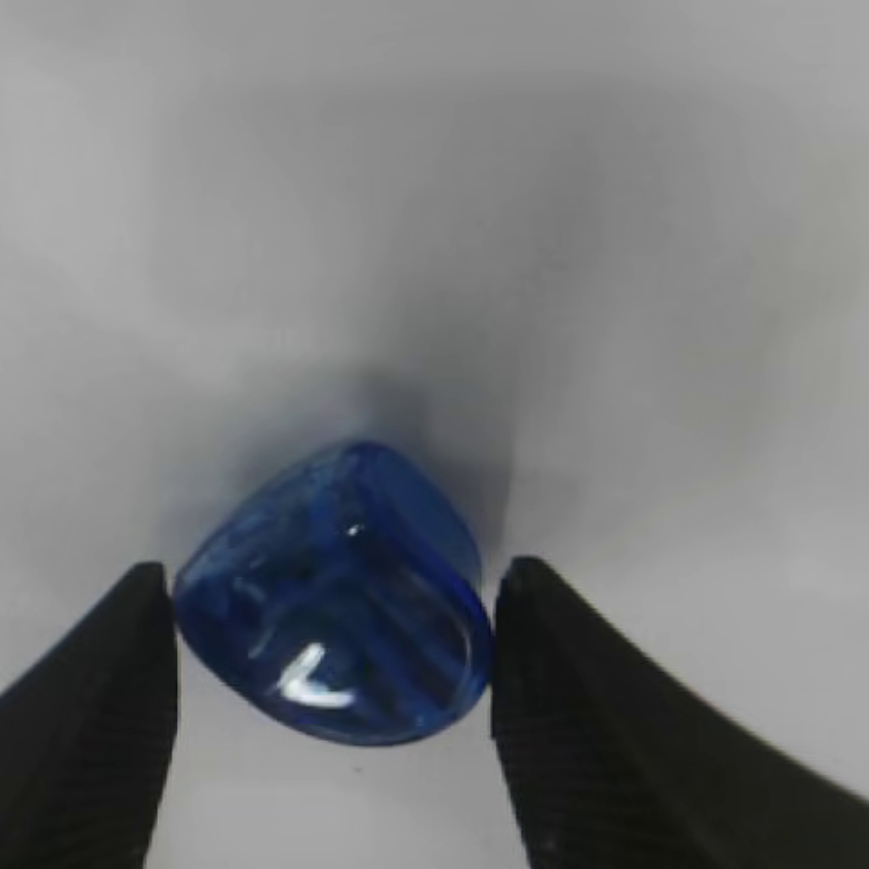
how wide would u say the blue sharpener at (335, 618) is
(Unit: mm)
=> That'd be about 42 millimetres.
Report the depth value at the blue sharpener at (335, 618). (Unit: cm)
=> It's about 11.6 centimetres away.
